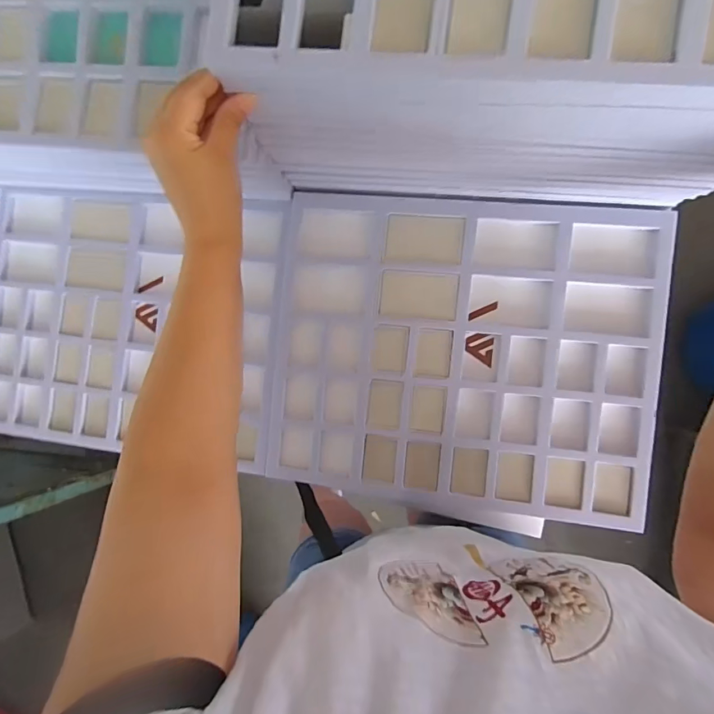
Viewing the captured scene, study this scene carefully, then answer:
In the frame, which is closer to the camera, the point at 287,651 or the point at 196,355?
the point at 287,651

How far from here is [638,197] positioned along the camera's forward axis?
45.3 cm

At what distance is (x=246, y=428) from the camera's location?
553mm

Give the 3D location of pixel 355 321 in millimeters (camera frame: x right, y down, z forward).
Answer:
(-2, -41, 514)

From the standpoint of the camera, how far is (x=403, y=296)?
51.0 centimetres

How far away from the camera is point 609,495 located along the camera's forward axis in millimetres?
478

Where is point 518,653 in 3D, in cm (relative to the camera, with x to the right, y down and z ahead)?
(7.8, 14.4, 21.1)

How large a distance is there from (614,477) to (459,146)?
1.270 feet

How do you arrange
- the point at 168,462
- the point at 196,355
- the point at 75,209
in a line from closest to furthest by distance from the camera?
the point at 168,462, the point at 196,355, the point at 75,209

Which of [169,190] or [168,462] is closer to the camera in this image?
[168,462]

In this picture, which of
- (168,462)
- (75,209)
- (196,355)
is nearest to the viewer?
(168,462)

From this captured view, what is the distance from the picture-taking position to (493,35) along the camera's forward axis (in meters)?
0.285

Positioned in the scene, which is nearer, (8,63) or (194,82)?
(194,82)

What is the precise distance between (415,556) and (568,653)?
13.5 centimetres

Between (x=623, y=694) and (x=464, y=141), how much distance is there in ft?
1.333

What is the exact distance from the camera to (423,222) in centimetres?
50.3

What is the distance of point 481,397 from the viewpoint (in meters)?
0.494

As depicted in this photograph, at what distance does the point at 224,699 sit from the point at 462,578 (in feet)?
0.543

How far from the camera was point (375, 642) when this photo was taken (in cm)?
22.2

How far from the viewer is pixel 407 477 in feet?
1.674

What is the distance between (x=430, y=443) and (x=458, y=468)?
4.2 cm

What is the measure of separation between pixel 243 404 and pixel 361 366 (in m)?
0.160

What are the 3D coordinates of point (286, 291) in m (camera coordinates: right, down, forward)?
(-0.085, -0.079, 0.528)
